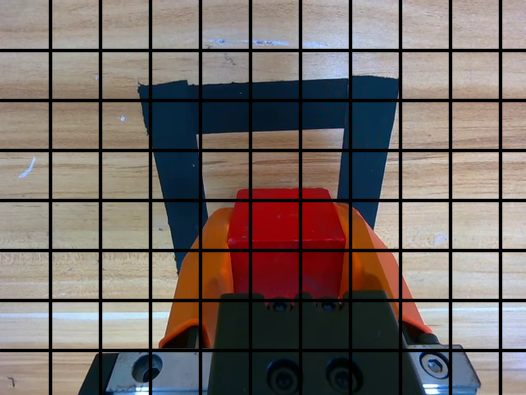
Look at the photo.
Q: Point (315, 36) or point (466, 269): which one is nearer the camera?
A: point (315, 36)
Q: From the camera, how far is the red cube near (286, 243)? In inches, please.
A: 4.4
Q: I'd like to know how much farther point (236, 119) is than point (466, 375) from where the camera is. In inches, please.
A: 2.5
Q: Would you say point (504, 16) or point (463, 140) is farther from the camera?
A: point (463, 140)
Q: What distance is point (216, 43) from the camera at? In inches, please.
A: 4.7
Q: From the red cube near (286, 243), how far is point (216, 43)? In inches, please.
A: 3.1
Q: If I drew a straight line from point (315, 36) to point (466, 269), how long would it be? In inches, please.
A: 5.7
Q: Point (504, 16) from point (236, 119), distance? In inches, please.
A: 4.1
